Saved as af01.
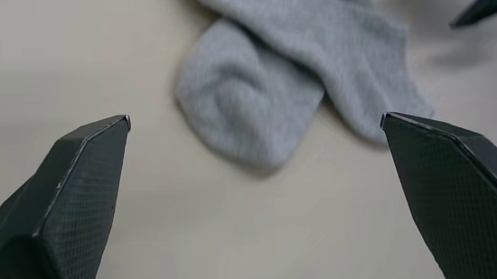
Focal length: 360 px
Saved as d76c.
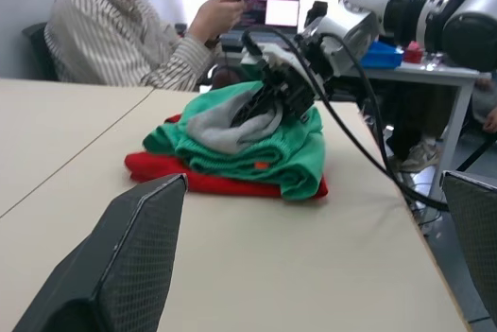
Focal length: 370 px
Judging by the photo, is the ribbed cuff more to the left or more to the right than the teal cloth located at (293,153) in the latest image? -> Left
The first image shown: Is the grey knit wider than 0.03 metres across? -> Yes
